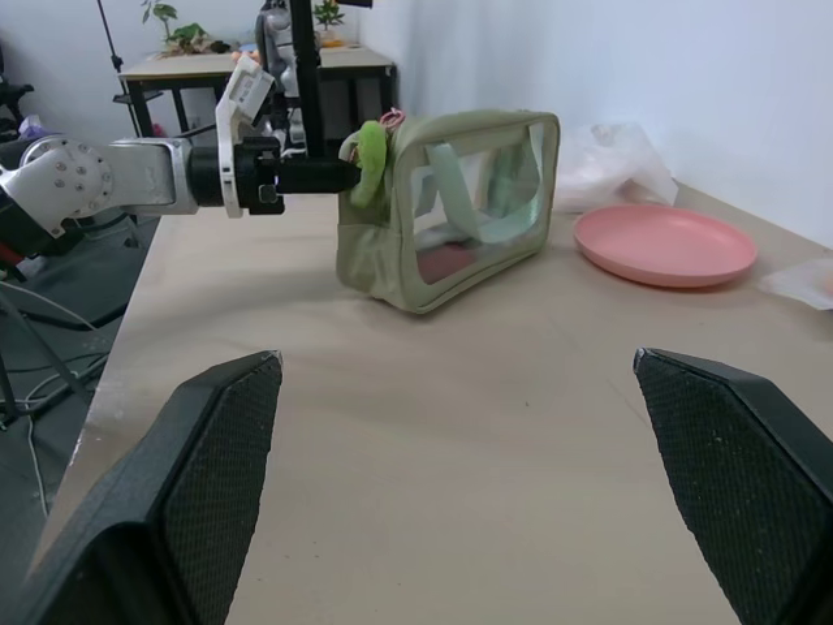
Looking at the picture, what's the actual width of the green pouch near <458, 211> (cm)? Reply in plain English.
The green pouch near <458, 211> measures 16.4 cm across.
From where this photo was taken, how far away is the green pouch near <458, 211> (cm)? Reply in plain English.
The green pouch near <458, 211> is at a depth of 47.9 cm.
